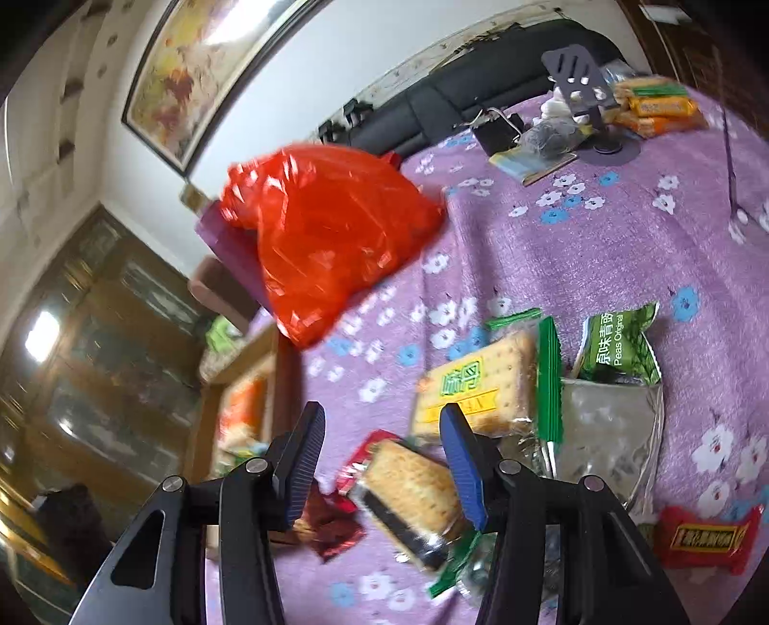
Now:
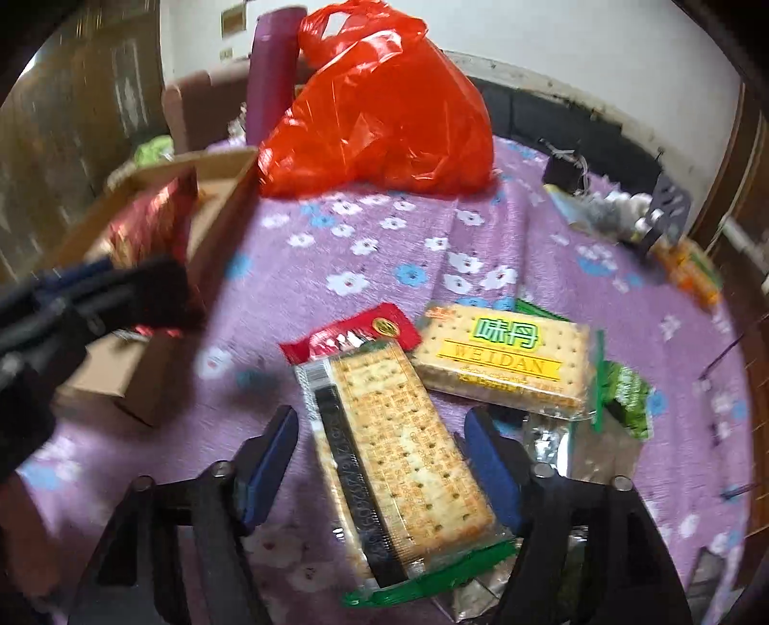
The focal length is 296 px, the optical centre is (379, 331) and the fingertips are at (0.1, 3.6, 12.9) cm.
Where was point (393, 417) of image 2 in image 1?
[398, 478]
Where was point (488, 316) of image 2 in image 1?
[448, 370]
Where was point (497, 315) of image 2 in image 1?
[454, 365]
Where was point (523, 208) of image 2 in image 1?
[468, 218]
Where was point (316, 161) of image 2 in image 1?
[312, 306]
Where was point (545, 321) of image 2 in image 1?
[487, 347]
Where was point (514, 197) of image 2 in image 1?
[459, 212]
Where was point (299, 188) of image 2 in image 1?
[318, 330]
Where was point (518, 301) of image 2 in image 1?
[489, 321]
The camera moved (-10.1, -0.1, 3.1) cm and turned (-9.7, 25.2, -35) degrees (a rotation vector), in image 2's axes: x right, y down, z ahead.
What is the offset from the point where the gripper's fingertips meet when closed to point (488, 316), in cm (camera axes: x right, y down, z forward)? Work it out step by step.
In image 1: (448, 370)
Lens distortion: small
Without the rotation = (448, 370) rotated by (9.7, -25.2, 35) degrees = (304, 315)
Disparity in x = 304 − 488 = -184 px
Pixels from centre = 304 − 379 = -75 px
Depth = (focal length × move right − pixels from centre × move ahead) ÷ disparity = (296 × (-10.1) − (-75) × 3.1) ÷ (-184) = (-2989.6 − (-232.5)) ÷ (-184) = -2757.1 ÷ (-184) = 15.0 cm
Right of the camera ≈ 5.8 cm
Down from the camera ≈ -0.8 cm
Offset = (right, down, depth) − fingertips = (5.8, -0.8, 15.0) − (0.1, 3.6, 12.9) = (5.7, -4.4, 2.1) cm
Is that point where the fingertips would close? no
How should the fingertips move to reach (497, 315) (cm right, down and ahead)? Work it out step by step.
In image 1: (454, 365)
Lens distortion: small
Without the rotation = (454, 365) rotated by (9.7, -25.2, 35) degrees = (311, 314)
Disparity in x = 311 − 497 = -186 px
Pixels from centre = 311 − 379 = -68 px
Depth = (focal length × move right − pixels from centre × move ahead) ÷ disparity = (296 × (-10.1) − (-68) × 3.1) ÷ (-186) = (-2989.6 − (-210.8)) ÷ (-186) = -2778.8 ÷ (-186) = 14.9 cm
Right of the camera ≈ 6.3 cm
Down from the camera ≈ -0.9 cm
Offset = (right, down, depth) − fingertips = (6.3, -0.9, 14.9) − (0.1, 3.6, 12.9) = (6.2, -4.5, 2.0) cm
Is that point where the fingertips would close? no
